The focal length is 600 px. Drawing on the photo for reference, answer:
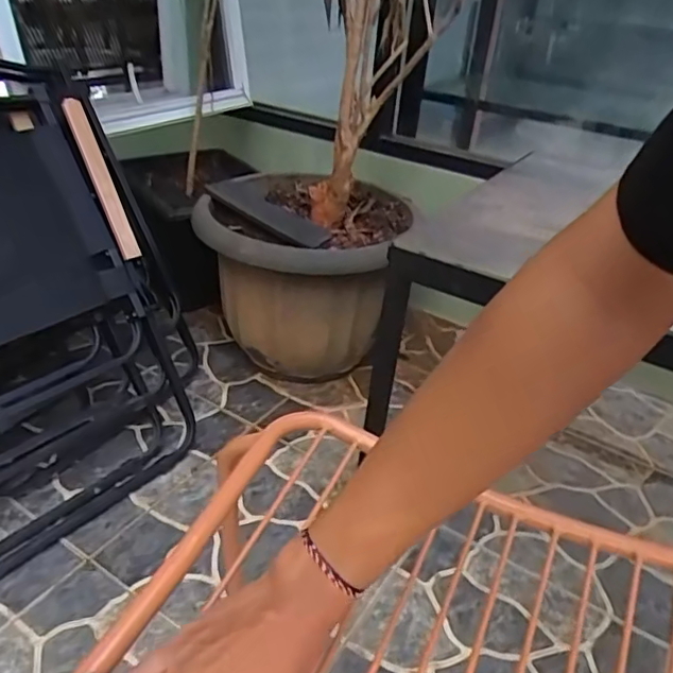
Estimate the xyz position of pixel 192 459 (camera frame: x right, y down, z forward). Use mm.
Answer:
(-272, 232, 1143)

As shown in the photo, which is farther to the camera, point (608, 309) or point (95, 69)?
point (95, 69)

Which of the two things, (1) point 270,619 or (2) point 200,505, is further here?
(2) point 200,505

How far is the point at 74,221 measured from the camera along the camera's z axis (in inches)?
41.13

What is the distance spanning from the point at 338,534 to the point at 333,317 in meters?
0.908

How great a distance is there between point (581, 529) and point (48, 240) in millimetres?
917

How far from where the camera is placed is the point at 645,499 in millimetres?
1174

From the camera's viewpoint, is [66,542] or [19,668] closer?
[19,668]

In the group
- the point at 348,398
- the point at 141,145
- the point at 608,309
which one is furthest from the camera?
the point at 141,145

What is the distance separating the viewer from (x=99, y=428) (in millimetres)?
1104

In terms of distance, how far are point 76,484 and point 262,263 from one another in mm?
518

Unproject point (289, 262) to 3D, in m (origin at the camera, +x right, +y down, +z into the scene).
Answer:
(-0.088, -0.137, 1.122)

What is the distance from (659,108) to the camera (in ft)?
7.984

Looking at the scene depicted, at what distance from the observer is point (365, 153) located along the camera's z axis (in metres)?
1.517

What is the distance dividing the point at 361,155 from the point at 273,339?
0.547 metres

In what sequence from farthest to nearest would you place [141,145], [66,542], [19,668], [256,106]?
1. [256,106]
2. [141,145]
3. [66,542]
4. [19,668]

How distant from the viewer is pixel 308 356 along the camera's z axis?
134.9 cm

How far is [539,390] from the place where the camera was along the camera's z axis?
318 mm

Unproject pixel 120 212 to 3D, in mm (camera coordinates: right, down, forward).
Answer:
(-383, -219, 1071)

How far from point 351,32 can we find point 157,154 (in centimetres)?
70.0

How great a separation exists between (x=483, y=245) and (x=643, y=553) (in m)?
0.404

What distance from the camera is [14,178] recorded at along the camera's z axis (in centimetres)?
100.0

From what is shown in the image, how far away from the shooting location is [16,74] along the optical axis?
42.74 inches
